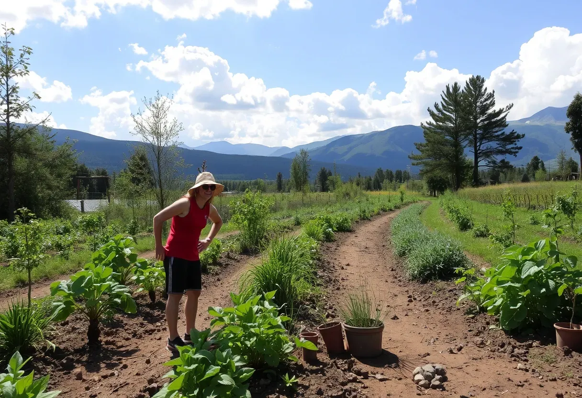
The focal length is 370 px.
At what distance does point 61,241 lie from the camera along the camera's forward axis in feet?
34.7

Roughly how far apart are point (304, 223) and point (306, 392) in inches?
440

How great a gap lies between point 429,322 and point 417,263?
2287 millimetres

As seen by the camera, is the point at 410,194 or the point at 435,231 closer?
the point at 435,231

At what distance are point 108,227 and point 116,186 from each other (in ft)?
32.4

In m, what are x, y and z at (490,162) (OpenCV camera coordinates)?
(24.85, -4.55, 46.56)

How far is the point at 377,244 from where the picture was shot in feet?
41.2

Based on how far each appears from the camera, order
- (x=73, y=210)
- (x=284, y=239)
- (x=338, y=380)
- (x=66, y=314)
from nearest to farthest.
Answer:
(x=338, y=380), (x=66, y=314), (x=284, y=239), (x=73, y=210)

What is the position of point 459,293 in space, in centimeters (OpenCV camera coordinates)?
(264, 148, 585)

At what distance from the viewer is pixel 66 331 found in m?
4.48

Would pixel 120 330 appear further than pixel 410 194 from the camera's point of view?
No

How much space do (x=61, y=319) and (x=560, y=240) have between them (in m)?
12.0

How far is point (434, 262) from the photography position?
704 centimetres

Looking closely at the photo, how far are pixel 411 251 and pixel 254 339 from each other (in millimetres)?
6538

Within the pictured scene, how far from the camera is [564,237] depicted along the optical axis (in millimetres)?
11008

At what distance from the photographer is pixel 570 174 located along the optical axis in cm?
4750

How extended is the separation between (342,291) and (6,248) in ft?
26.8

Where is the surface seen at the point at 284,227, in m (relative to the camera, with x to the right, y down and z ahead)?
(-0.24, 1.07, 14.02)

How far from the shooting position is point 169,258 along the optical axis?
375 centimetres

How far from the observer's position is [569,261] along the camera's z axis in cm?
383

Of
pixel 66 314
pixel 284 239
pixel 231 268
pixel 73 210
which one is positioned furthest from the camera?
pixel 73 210

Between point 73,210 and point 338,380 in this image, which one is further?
point 73,210

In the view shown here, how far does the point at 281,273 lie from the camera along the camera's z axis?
4941 mm
